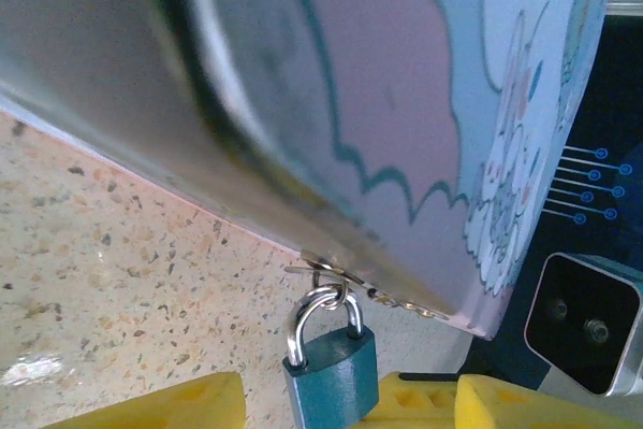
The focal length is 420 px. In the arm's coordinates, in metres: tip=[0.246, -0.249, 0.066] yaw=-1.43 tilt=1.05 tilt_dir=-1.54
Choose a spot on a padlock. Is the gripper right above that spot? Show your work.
Padlock: pixel (330, 373)
Going straight down, the gripper lands at: (176, 308)
Error right in the picture ≈ 0.007 m
Error up in the picture ≈ -0.007 m
Picture right, in the arm's axes = (cos(yaw), sin(yaw)) = (cos(-1.43), sin(-1.43)) = (0.140, -0.990)
Picture up, in the arm's axes = (-sin(yaw), cos(yaw)) = (0.990, 0.140)
Move = error right × picture right + error up × picture up = 0.007 × (0.140, -0.990) + (-0.007) × (0.990, 0.140) = (-0.006, -0.008) m
Goal = tip + move = (0.246, -0.249) + (-0.006, -0.008) = (0.240, -0.257) m
Distance to move = √((-0.006)² + (-0.008)²) = 0.010 m
Lined up (within 0.02 m)? 0.010 < 0.02, so yes
